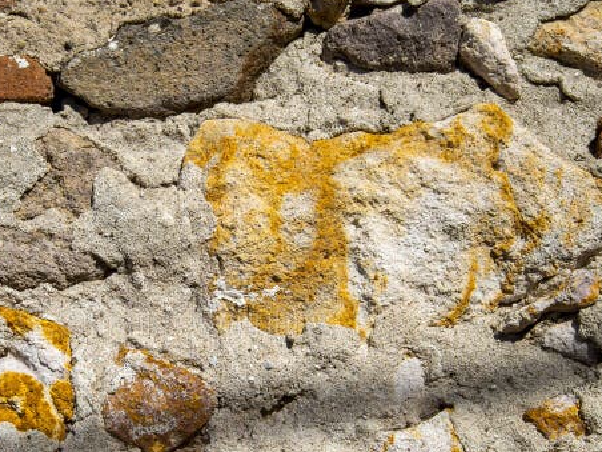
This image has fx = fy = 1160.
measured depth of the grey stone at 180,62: 100.8 cm
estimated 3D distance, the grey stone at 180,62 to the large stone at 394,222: 23.0 cm
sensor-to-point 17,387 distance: 95.7 cm
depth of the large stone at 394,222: 97.7 cm
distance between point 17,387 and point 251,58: 34.8 cm
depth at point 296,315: 97.5 cm
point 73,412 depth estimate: 96.1 cm
